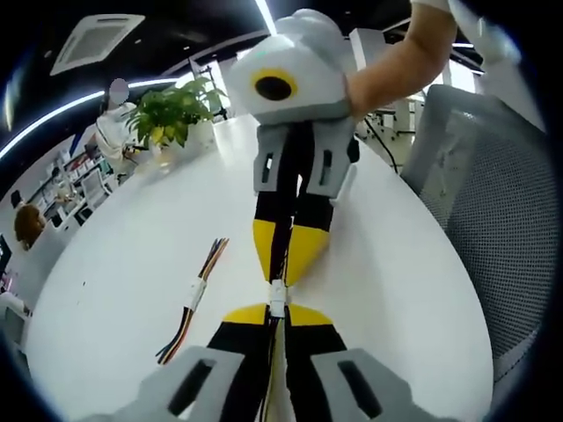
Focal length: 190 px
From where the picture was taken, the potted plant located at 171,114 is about 46.9 centimeters away.
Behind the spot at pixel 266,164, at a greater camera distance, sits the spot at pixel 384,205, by 6.0 centimeters.
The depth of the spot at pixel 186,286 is 17.3 centimeters.
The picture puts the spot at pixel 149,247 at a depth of 24.3 centimeters.
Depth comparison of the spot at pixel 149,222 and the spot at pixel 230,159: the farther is the spot at pixel 230,159.
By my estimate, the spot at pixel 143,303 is 15.9 centimeters from the camera.
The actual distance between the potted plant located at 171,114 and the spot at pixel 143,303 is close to 57.7 centimeters.
